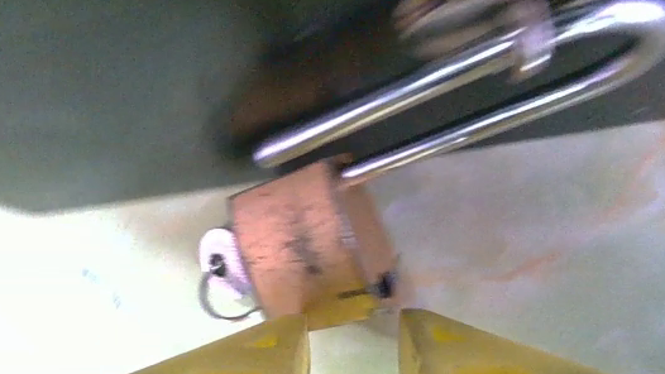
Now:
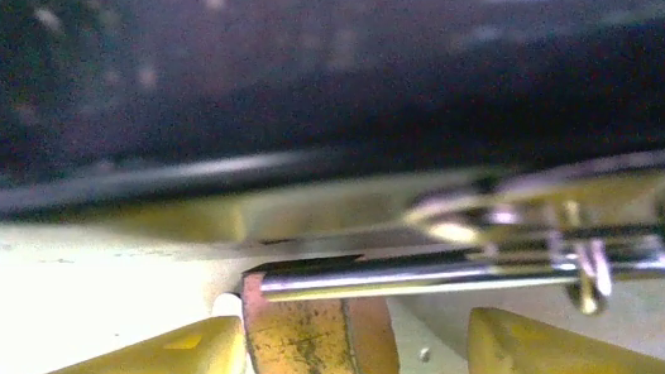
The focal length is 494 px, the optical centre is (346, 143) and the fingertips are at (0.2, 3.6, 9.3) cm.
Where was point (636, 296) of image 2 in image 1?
[580, 187]
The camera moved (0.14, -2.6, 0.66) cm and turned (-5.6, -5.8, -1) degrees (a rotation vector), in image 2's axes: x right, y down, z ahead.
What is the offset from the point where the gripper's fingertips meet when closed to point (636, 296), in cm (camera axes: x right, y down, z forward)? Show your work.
Same point in image 1: (580, 187)
Lens distortion: small
Corrected for the turn = (580, 187) rotated by (5.6, 5.8, 1) degrees = (643, 144)
Parallax in y = 144 − 296 = -152 px
Pixels from centre = 144 − 143 = 1 px
Depth = (focal length × move down − pixels from centre × move ahead) / parallax = (494 × (-2.6) − 1 × 0.66) / (-152) = (-1284.4 − 0.66) / (-152) = -1285.06 / (-152) = 8.5 cm
Right of the camera = (x − centre x) × depth / focal length = (636 − 346) × 8.5 / 494 = 5.0 cm
Down from the camera = (y − centre y) × depth / focal length = (296 − 143) × 8.5 / 494 = 2.6 cm
Offset = (right, down, depth) − fingertips = (5.0, 2.6, 8.5) − (0.2, 3.6, 9.3) = (4.8, -1.0, -0.8) cm
Between the fingers? maybe
